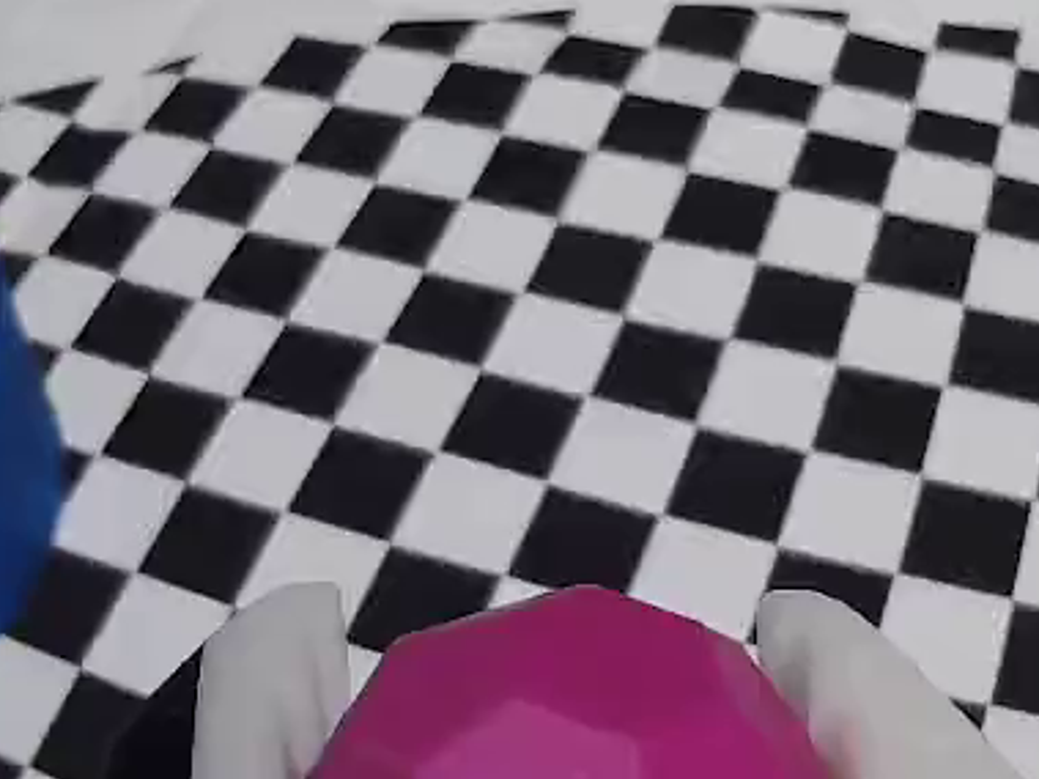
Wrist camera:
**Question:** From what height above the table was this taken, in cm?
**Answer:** 20.5

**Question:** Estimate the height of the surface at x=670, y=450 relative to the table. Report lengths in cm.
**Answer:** 0.0

